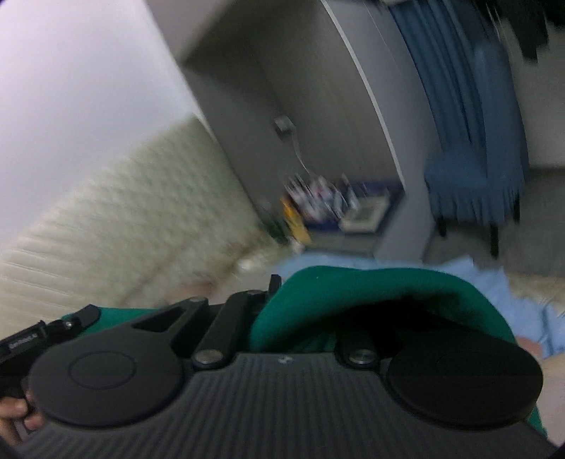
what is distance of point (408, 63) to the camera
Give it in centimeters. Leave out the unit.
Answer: 130
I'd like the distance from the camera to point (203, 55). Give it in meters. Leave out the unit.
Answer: 0.92
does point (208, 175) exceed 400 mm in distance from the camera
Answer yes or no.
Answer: yes
